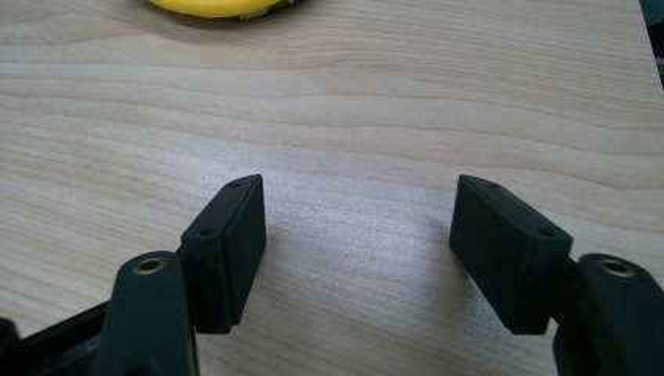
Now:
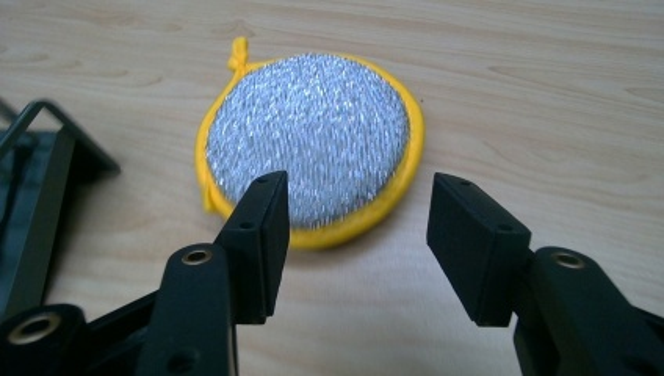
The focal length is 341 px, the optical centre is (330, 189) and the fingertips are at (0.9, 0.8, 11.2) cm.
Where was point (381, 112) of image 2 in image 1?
out of view
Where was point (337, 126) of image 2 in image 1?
out of view
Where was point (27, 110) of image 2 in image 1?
out of view
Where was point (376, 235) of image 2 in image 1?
[293, 13]
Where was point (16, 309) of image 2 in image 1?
out of view
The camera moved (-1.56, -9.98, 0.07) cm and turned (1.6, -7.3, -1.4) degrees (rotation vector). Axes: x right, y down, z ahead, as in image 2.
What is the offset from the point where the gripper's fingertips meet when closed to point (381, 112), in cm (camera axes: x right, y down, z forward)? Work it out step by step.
Match in image 1: out of view, so can't triangulate
Depth ≈ 16.6 cm
Right of the camera = (x - centre x) * depth / focal length = (381 - 330) * 16.6 / 341 = 2.5 cm
Down from the camera = (y - centre y) * depth / focal length = (112 - 189) * 16.6 / 341 = -3.7 cm
Offset = (right, down, depth) - fingertips = (2.5, -3.7, 16.6) - (0.9, 0.8, 11.2) = (1.6, -4.5, 5.4) cm
Between the fingers? no
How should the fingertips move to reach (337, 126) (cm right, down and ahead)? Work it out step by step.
Match in image 1: out of view, so can't triangulate
Depth ≈ 16.1 cm
Right of the camera = (x - centre x) * depth / focal length = (337 - 330) * 16.1 / 341 = 0.3 cm
Down from the camera = (y - centre y) * depth / focal length = (126 - 189) * 16.1 / 341 = -3.0 cm
Offset = (right, down, depth) - fingertips = (0.3, -3.0, 16.1) - (0.9, 0.8, 11.2) = (-0.6, -3.8, 4.9) cm
Between the fingers? no
